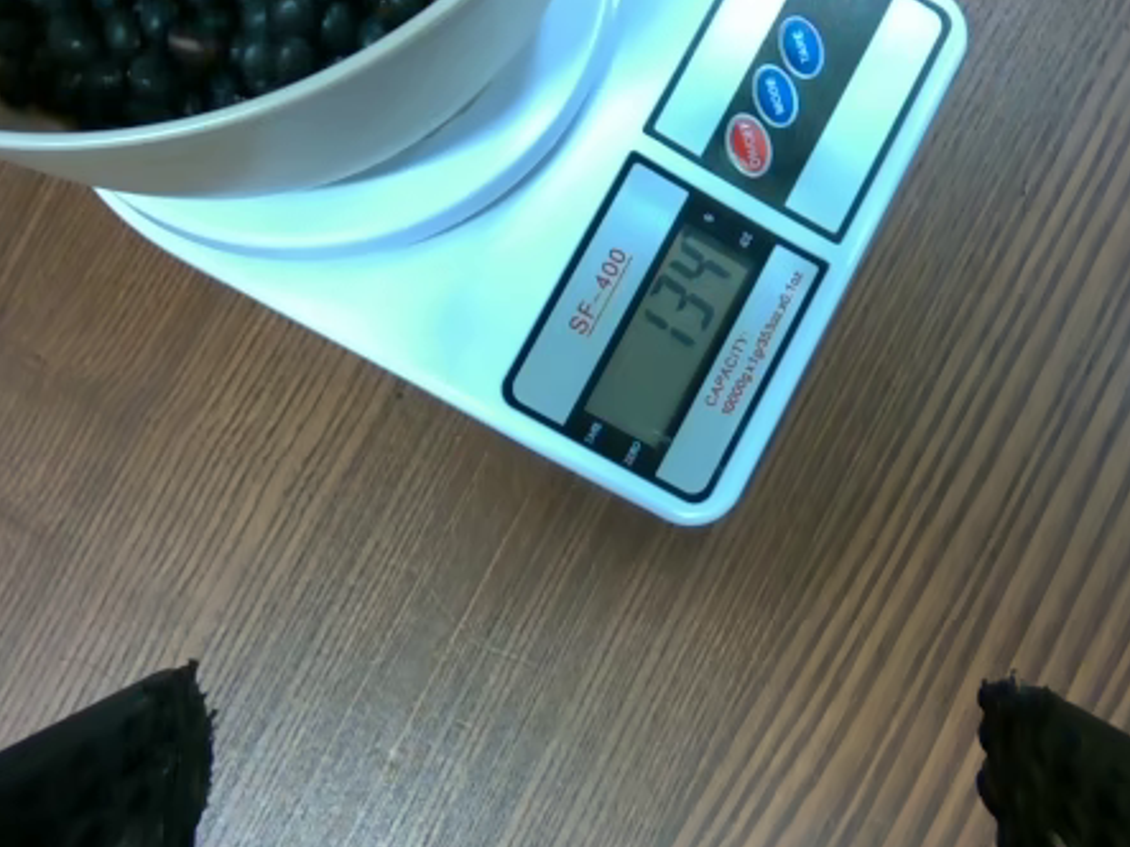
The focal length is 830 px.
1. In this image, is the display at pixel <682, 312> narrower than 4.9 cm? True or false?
True
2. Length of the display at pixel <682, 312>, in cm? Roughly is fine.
5
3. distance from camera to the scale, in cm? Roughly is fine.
20
